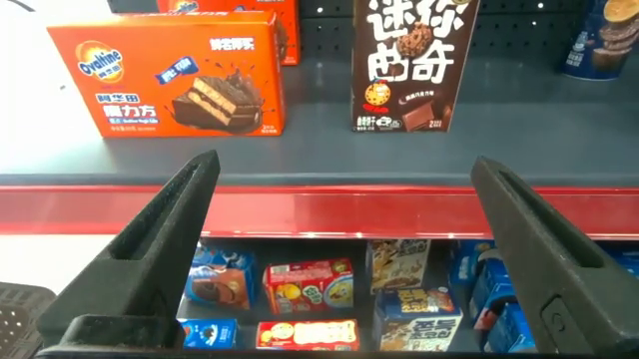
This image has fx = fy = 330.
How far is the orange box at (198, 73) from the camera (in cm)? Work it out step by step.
Real size: about 17.3 cm
Endpoints: (71, 75), (279, 73)
Apparent size = sqrt((279 - 71)^2 + (75 - 73)^2) = 208 px
Depth = focal length * real size / apparent size = 330 * 17.3 / 208 = 27.4 cm
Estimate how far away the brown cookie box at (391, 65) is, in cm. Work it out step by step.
Real size: about 9.0 cm
Endpoints: (352, 65), (462, 65)
Apparent size = 462 - 352 = 110 px
Depth = focal length * real size / apparent size = 330 * 9.0 / 110 = 27.0 cm
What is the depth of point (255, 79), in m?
0.264
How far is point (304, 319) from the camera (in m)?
0.573
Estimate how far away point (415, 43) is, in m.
0.252
